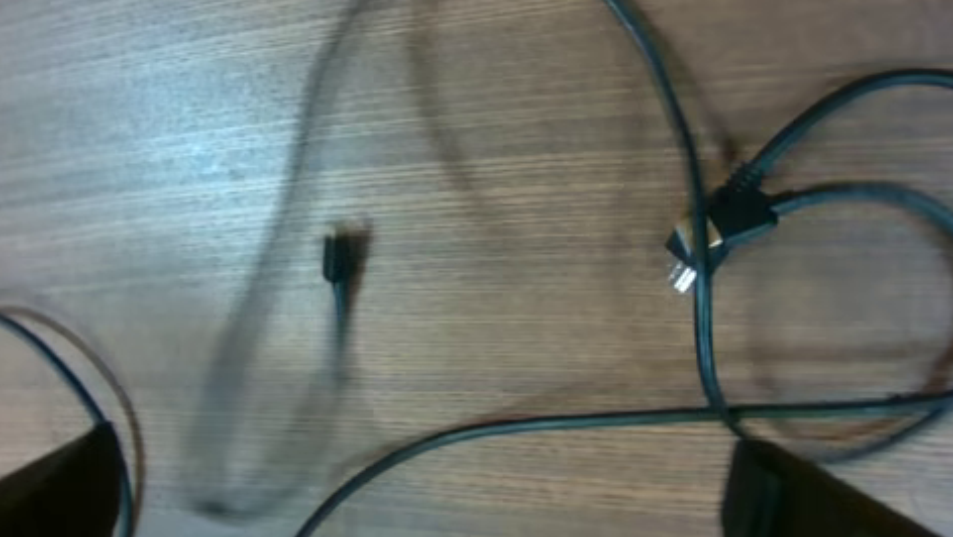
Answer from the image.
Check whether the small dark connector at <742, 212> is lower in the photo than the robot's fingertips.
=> Nope.
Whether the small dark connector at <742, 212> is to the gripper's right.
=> Yep.
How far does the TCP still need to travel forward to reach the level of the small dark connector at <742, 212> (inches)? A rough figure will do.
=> 6 inches.
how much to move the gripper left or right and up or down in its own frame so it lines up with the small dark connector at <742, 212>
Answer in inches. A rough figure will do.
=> Right: 5 inches, then down: 1 inch.
